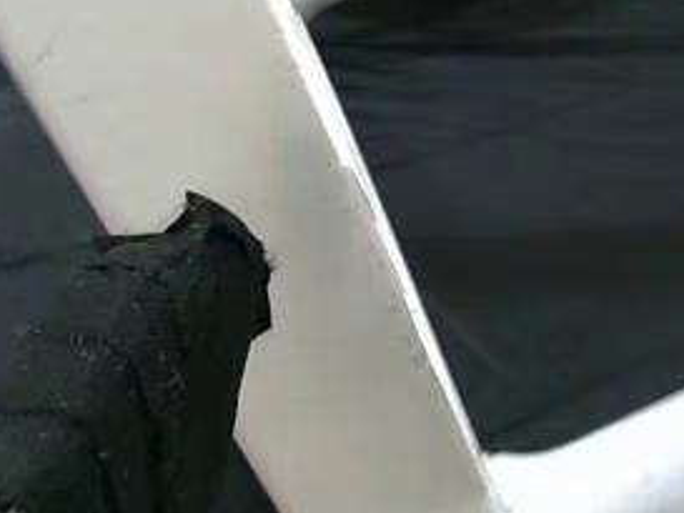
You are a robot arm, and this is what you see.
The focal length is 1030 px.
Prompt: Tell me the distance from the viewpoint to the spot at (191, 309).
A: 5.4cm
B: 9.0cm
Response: B: 9.0cm

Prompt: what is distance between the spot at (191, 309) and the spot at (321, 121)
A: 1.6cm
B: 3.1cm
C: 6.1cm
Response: C: 6.1cm

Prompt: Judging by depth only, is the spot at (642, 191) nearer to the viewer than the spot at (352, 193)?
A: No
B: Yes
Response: A: No

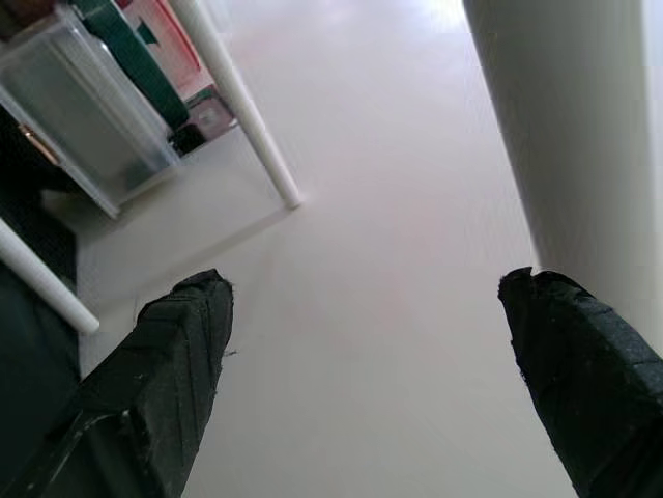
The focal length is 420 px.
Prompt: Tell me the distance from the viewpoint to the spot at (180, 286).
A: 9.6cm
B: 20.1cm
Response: A: 9.6cm

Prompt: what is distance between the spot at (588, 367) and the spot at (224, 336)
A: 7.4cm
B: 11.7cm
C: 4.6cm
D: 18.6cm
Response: A: 7.4cm

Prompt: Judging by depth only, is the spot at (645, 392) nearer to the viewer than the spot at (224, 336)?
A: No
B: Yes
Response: B: Yes

